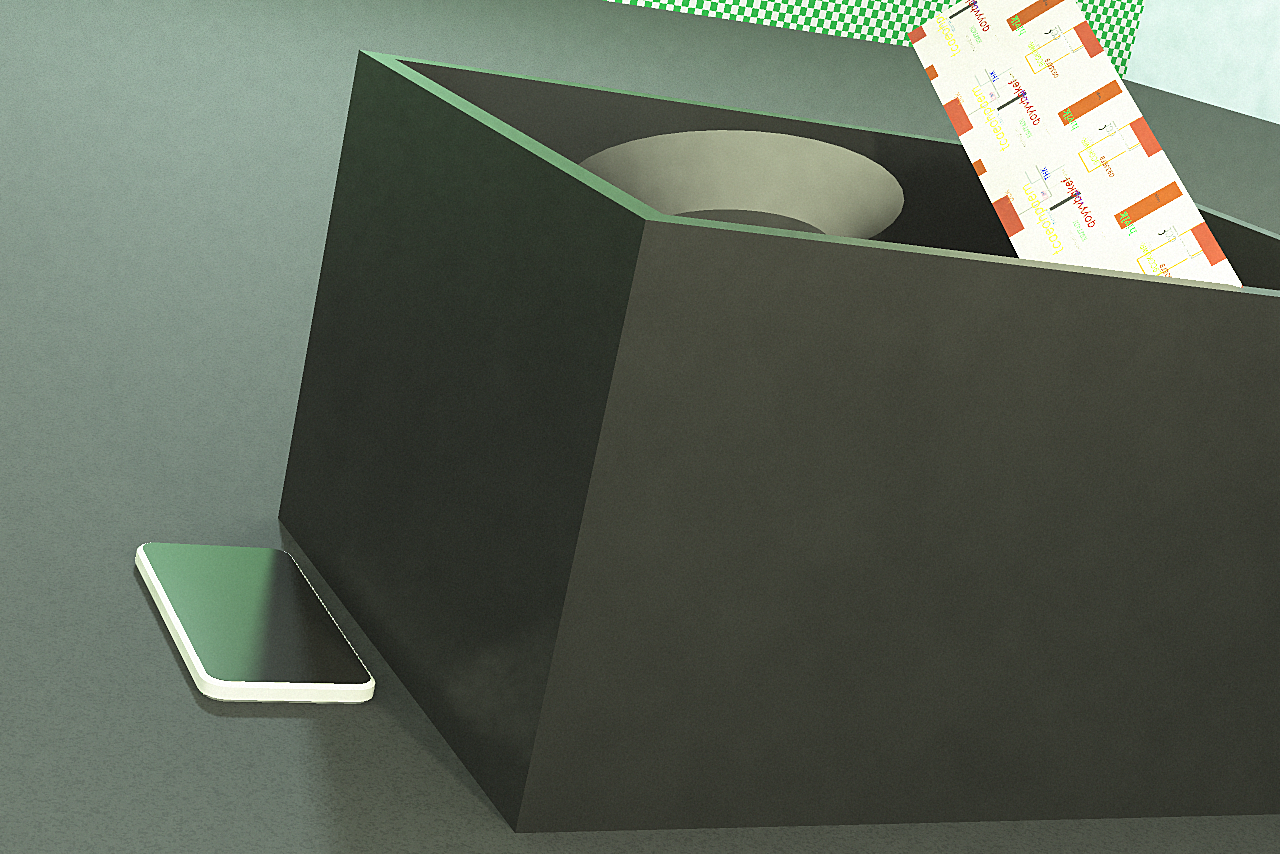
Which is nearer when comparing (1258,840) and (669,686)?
(669,686)

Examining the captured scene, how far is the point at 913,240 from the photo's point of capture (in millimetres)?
1087

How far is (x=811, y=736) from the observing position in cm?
79.2

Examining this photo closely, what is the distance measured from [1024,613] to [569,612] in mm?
189

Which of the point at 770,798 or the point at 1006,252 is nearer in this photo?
the point at 770,798

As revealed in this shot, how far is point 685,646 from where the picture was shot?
75.4cm

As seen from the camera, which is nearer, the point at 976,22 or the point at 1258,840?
the point at 1258,840

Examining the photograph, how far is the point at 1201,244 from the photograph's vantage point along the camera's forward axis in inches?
32.94

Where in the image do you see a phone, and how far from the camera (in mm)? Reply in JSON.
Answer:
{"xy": [252, 625], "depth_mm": 856}

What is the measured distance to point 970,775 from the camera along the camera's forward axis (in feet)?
2.727

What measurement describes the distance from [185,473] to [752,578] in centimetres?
38.1

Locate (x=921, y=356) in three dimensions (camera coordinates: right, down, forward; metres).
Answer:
(0.098, -0.025, 0.756)

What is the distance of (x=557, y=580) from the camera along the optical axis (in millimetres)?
733

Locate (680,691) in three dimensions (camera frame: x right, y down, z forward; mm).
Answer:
(14, 93, 760)

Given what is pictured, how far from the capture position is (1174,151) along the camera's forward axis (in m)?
3.612

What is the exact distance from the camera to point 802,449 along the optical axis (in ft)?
2.452

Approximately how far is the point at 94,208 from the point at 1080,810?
3.053 feet

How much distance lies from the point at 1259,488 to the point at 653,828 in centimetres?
27.5
